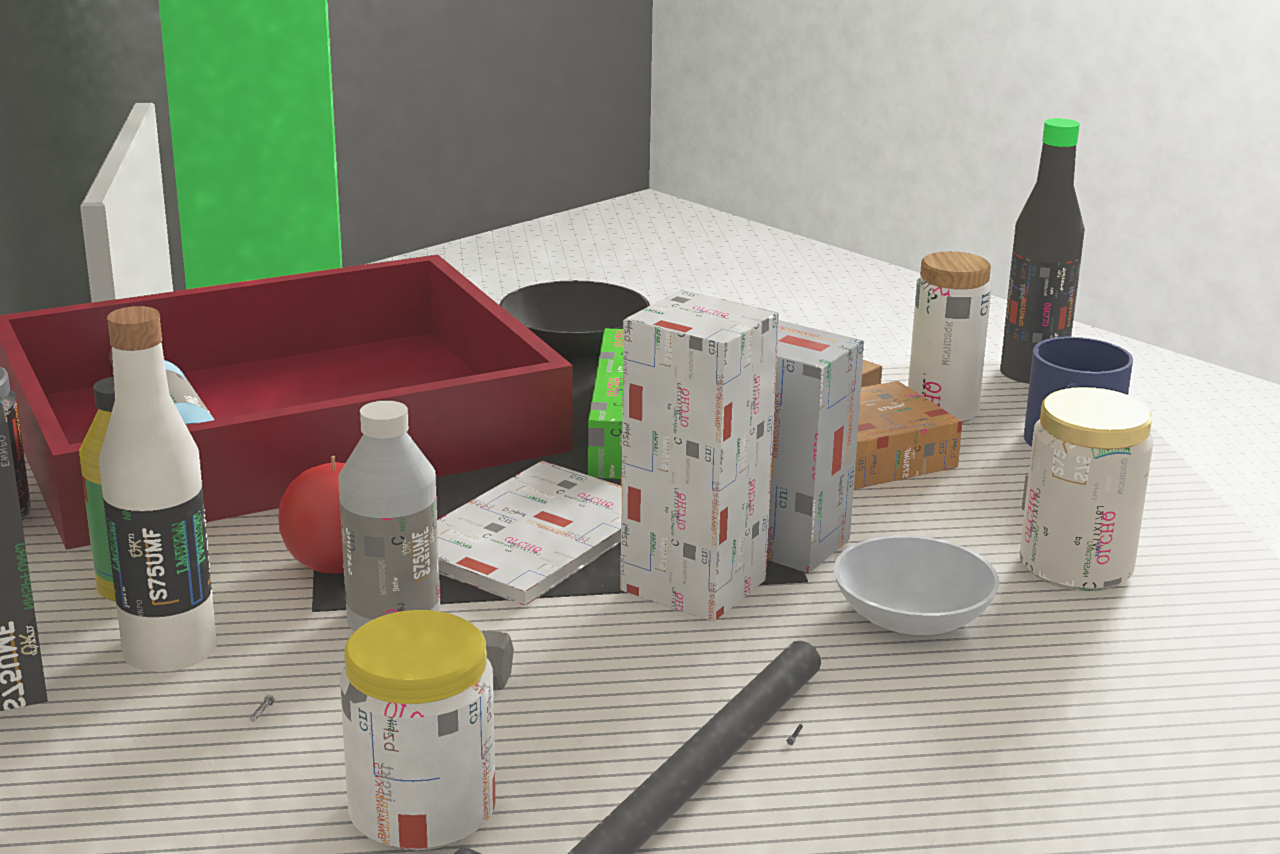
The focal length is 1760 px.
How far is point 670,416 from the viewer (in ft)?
3.76

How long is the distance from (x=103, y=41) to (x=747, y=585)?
9.732 feet

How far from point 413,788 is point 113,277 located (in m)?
1.68

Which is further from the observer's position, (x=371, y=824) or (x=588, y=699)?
(x=588, y=699)

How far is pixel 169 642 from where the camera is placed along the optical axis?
3.659 ft

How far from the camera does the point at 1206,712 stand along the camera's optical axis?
1.10 metres

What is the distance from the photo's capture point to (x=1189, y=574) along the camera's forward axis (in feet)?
4.14

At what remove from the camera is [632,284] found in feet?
14.20

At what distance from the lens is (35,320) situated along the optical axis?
1.48m

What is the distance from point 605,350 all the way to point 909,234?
3.04 meters

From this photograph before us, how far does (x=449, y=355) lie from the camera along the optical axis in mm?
1607

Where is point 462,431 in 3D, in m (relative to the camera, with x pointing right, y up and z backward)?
(-0.139, -0.004, -1.377)

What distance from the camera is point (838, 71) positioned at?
175.16 inches

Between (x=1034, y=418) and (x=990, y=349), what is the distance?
2.57 meters

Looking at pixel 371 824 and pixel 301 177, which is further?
pixel 301 177

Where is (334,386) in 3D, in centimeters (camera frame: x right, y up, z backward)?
(-26.6, 3.5, -153.7)

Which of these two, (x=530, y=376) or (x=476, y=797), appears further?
(x=530, y=376)
